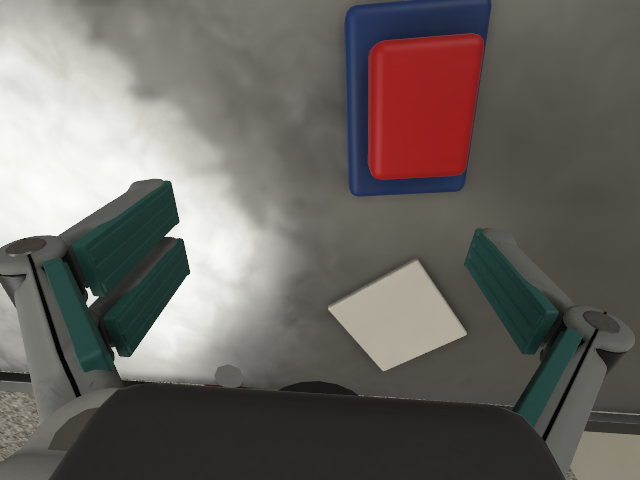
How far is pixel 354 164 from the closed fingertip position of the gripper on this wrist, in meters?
0.15

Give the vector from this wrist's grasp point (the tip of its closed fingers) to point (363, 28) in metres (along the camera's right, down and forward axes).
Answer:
(0.028, -0.146, 0.086)

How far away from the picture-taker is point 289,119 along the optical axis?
0.29 metres

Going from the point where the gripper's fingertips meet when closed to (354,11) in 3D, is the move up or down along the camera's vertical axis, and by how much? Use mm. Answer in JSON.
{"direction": "up", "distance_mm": 155}

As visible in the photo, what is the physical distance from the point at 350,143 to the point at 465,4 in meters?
0.12

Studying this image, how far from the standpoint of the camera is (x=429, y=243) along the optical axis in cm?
33.8

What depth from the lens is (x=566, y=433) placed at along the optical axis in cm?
6.2

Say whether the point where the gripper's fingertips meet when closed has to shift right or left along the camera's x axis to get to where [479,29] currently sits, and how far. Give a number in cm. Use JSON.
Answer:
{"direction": "right", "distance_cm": 10.7}

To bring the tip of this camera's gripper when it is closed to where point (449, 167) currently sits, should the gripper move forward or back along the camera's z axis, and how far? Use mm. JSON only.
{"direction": "forward", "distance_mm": 93}

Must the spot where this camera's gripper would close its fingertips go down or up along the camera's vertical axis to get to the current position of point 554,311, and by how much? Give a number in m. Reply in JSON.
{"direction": "down", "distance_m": 0.021}

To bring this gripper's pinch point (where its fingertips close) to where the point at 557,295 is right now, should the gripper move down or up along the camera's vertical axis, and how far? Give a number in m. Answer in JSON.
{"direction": "down", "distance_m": 0.017}

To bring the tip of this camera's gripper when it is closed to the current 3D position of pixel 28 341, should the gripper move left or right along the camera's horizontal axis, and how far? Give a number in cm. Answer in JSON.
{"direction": "left", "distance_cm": 5.8}

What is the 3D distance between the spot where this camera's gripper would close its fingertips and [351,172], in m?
0.15

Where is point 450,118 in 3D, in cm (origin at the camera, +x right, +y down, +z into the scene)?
(8.7, -8.1, 21.1)

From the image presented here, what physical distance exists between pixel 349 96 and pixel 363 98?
0.036ft

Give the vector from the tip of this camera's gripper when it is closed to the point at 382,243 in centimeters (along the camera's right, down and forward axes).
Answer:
(6.5, 0.5, 20.7)

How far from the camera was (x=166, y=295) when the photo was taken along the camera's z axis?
0.12 m

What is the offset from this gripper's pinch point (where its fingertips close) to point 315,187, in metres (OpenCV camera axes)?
(-0.006, -0.051, 0.181)

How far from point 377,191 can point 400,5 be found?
13.1 centimetres

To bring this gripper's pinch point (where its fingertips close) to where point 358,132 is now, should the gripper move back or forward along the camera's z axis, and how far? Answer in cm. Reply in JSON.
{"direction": "forward", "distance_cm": 11.7}
